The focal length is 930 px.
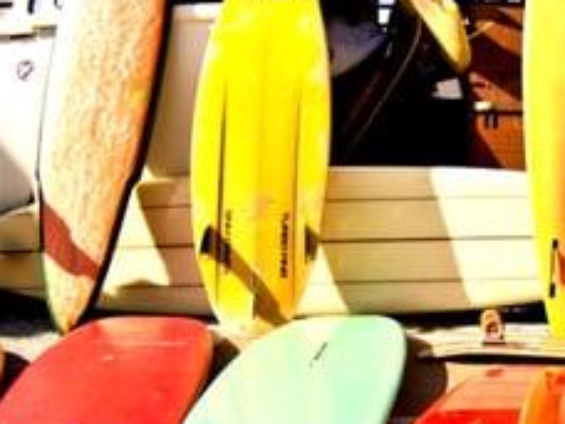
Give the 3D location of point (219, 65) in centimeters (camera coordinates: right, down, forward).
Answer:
(-31, -74, 472)

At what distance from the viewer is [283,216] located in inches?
177

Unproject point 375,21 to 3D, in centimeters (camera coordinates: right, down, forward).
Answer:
(66, -134, 646)

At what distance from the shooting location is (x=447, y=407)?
11.0ft

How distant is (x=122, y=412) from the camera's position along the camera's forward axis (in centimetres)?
346

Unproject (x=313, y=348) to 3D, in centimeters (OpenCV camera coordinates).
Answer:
(13, 56, 384)

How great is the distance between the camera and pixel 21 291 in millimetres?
5047

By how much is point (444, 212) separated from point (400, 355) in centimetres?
119

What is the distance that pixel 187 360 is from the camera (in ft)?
12.6

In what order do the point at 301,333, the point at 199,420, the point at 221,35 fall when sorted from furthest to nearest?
the point at 221,35, the point at 301,333, the point at 199,420

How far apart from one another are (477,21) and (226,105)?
166 centimetres

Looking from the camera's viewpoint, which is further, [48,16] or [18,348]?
[48,16]

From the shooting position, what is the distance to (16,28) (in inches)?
217

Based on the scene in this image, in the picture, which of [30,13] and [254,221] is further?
[30,13]

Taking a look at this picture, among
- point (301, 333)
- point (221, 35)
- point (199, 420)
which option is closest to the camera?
point (199, 420)

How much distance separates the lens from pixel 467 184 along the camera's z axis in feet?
15.3

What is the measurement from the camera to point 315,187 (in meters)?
4.51

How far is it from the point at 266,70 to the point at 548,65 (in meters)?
1.42

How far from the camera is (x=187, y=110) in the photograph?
16.7 feet

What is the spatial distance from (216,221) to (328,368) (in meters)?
1.16

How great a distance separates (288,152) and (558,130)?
4.36 ft

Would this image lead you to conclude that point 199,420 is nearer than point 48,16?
Yes

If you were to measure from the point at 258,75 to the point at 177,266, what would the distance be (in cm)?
108
